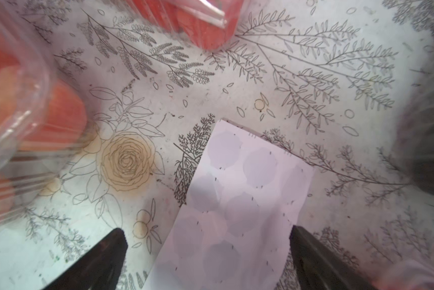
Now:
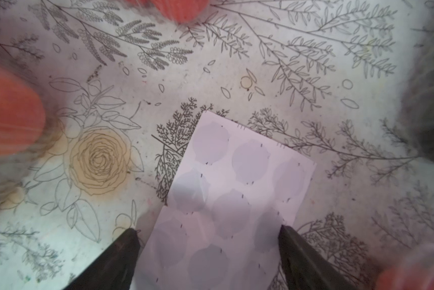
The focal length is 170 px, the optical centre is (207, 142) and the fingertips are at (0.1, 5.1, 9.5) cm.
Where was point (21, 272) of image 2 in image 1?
[52, 252]
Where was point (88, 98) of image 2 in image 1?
[121, 106]
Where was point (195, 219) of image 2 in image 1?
[210, 217]
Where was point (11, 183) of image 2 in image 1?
[51, 174]
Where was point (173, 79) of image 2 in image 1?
[196, 96]
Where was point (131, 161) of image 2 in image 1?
[154, 165]
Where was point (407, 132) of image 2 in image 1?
[401, 161]
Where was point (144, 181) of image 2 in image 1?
[164, 183]
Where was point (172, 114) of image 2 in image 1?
[192, 126]
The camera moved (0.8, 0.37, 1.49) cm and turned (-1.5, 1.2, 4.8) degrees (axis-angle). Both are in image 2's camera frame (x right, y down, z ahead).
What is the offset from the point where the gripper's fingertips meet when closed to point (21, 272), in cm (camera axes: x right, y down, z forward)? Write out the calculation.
In image 1: (52, 252)
Lens distortion: small
Without the rotation = (52, 252) rotated by (1.5, -1.2, -4.8) degrees = (58, 260)
Disparity in x = 58 − 21 = 37 px
Pixels from centre = 58 − 207 = -149 px
Depth = (focal length × move right − pixels from centre × move ahead) ÷ disparity = (170 × 0.8 − (-149) × 1.49) ÷ 37 = (136 − (-222.01)) ÷ 37 = 358.01 ÷ 37 = 9.7 cm
Right of the camera ≈ -10.7 cm
Down from the camera ≈ 7.0 cm
Offset = (right, down, depth) − fingertips = (-10.7, 7.0, 9.7) − (0.1, 5.1, 9.5) = (-10.8, 1.9, 0.2) cm
Between the fingers? no
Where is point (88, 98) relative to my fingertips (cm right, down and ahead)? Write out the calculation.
In image 1: (121, 106)
Lens distortion: small
Without the rotation = (121, 106) rotated by (1.5, -1.2, -4.8) degrees = (113, 109)
Disparity in x = 113 − 88 = 25 px
Pixels from centre = 113 − 207 = -94 px
Depth = (focal length × move right − pixels from centre × move ahead) ÷ disparity = (170 × 0.8 − (-94) × 1.49) ÷ 25 = (136 − (-140.06)) ÷ 25 = 276.06 ÷ 25 = 11.0 cm
Right of the camera ≈ -7.7 cm
Down from the camera ≈ -2.6 cm
Offset = (right, down, depth) − fingertips = (-7.7, -2.6, 11.0) − (0.1, 5.1, 9.5) = (-7.8, -7.7, 1.5) cm
Between the fingers? no
